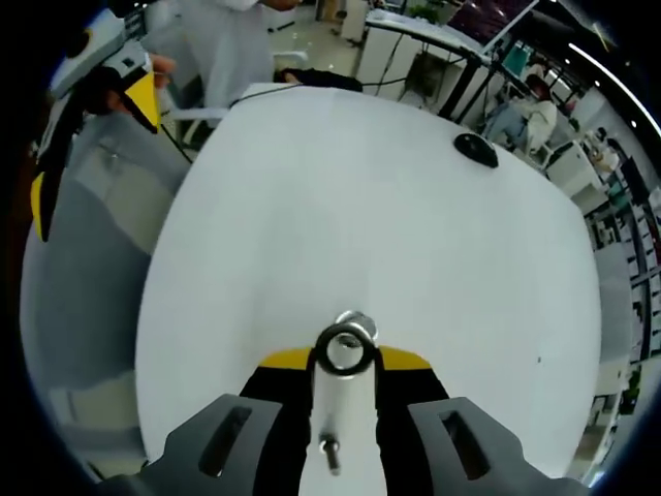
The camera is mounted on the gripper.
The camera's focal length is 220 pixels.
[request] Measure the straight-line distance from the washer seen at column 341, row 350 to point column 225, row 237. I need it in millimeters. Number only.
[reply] 171
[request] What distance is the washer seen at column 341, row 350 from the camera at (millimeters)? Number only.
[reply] 197
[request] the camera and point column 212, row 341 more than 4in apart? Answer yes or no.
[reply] Yes.
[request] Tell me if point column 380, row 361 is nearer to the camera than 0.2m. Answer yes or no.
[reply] Yes.
